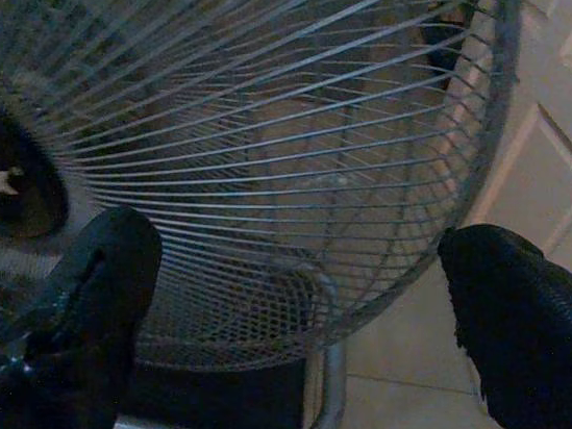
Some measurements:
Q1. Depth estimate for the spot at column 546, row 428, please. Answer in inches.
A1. 3 inches

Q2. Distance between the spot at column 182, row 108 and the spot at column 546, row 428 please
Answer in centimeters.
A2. 13 centimeters

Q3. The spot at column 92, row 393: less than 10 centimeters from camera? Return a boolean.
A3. True

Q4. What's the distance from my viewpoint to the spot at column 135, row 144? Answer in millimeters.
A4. 159 millimeters

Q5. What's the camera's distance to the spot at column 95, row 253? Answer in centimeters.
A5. 7 centimeters

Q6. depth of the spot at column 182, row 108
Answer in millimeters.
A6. 142 millimeters

